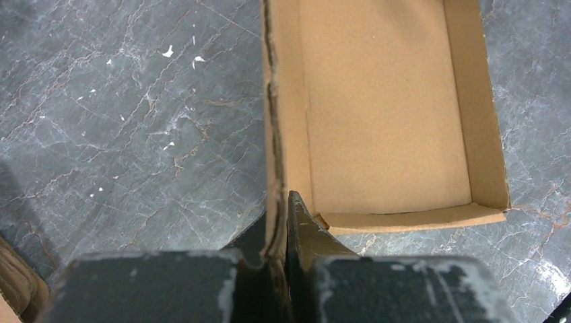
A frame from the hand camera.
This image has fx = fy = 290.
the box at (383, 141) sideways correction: Right by 7.6 cm.
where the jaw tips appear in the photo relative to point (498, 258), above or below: Above.
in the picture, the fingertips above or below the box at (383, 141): Below.
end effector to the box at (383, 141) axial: 7.7 cm.
